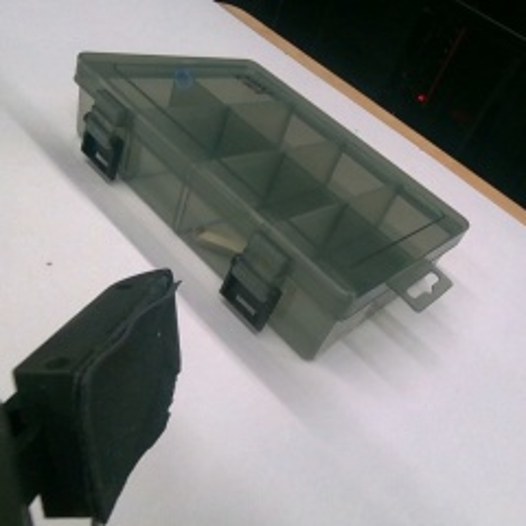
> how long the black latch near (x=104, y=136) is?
4 cm
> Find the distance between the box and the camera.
19 cm
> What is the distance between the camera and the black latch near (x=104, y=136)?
24 cm
